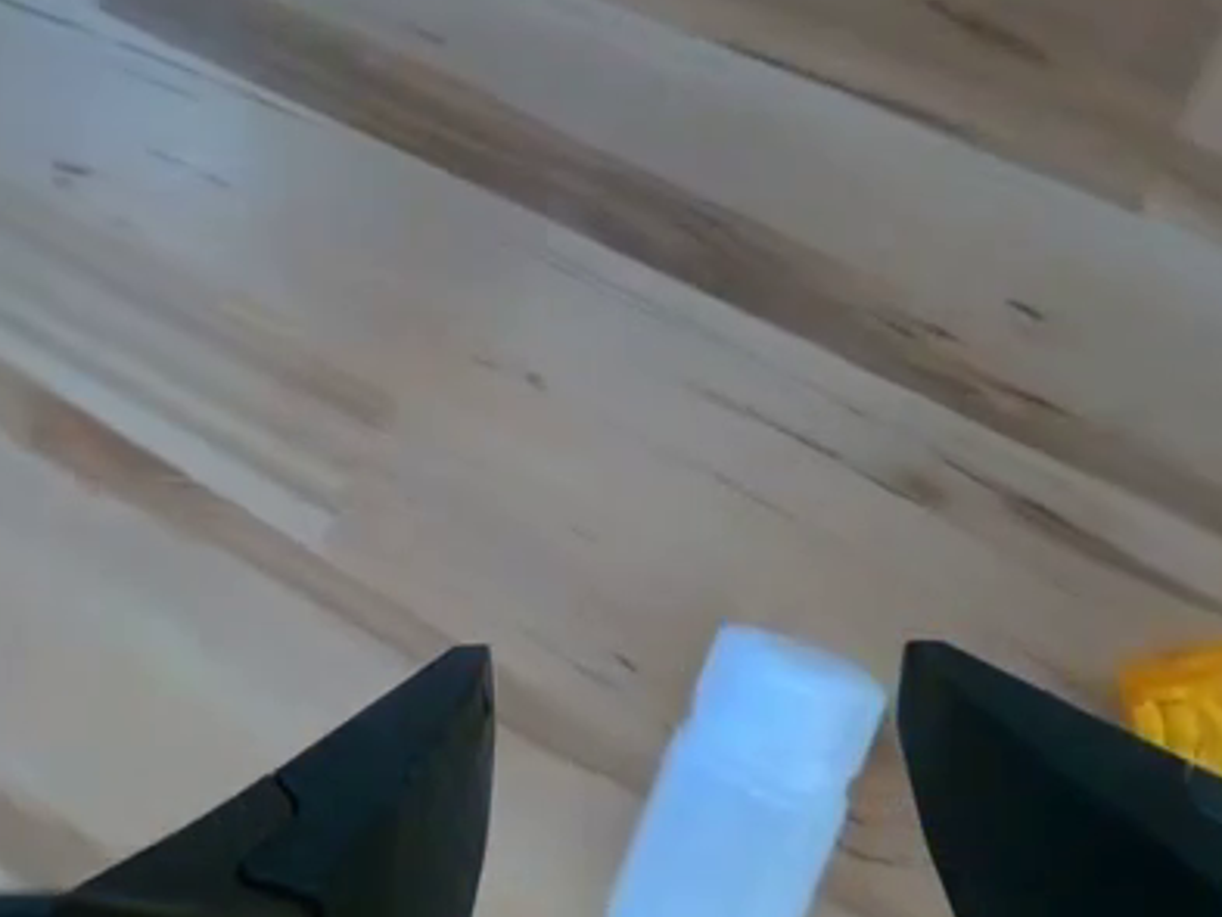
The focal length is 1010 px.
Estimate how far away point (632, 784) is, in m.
0.210
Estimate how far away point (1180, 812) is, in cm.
6.8
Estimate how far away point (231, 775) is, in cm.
23.7
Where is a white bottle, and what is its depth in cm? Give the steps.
Pixel: (766, 753)
Edges: (653, 786), (830, 855)
Size in the image = √((830 − 653)² + (855 − 786)²) = 190 px
Actual size ≈ 3.5 cm
Depth = focal length × actual size / size in the image = 1010 × 3.5 / 190 = 18.6 cm
